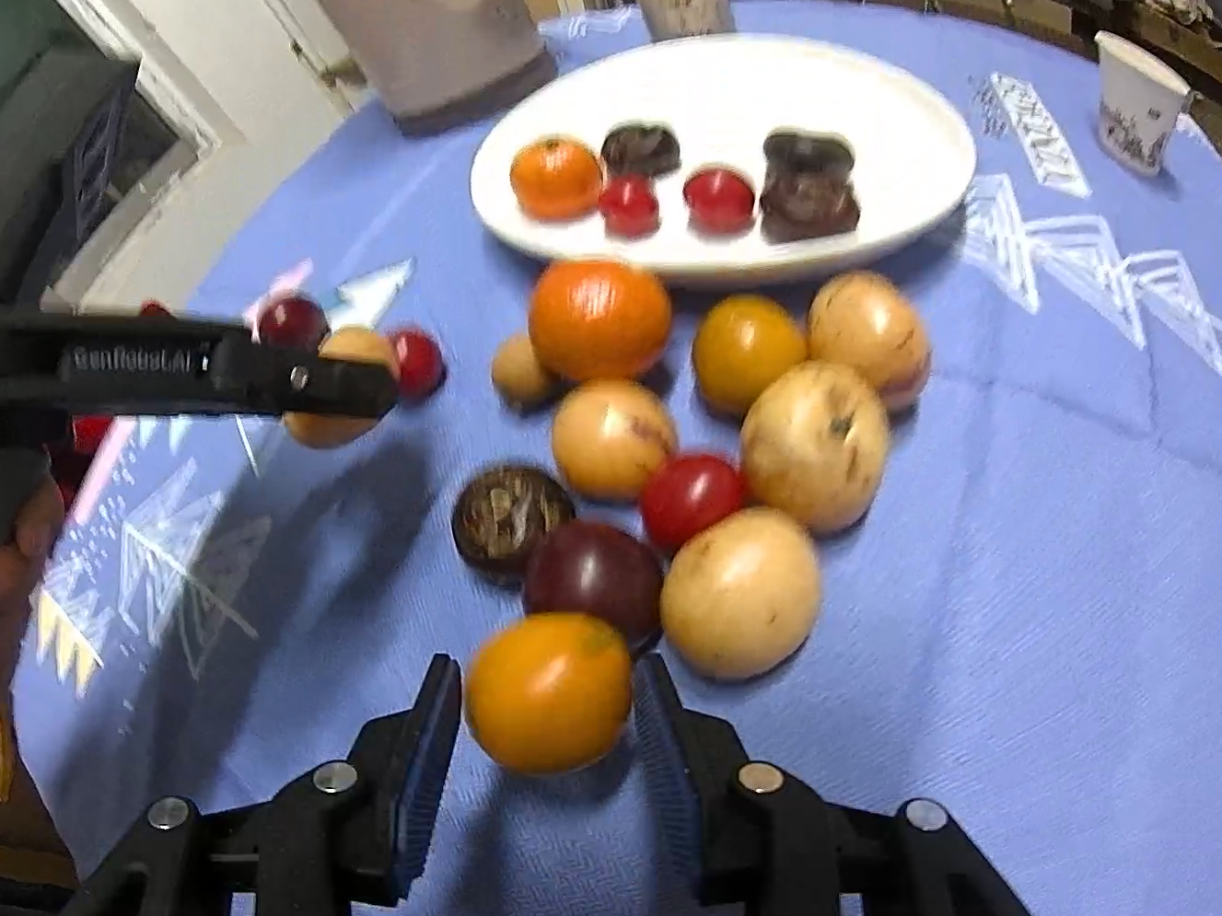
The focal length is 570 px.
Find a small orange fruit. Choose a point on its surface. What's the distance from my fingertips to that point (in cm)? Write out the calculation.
Where the fingertips would meet: pixel (549, 688), depth: about 12.9 cm
Small orange fruit: pixel (548, 689), depth: about 10.8 cm
Forward = object depth - fingertip depth = 10.8 - 12.9 = -2.1 cm
Right of the fingertips: about 0.0 cm
Down from the fingertips: about -0.6 cm
Total distance = sqrt(forward^2 + right^2 + down^2) = sqrt((-2.1)^2 + 0.0^2 + (-0.6)^2) = 2.2 cm
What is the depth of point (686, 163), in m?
0.247
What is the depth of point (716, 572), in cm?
13.3
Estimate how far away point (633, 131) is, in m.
0.233
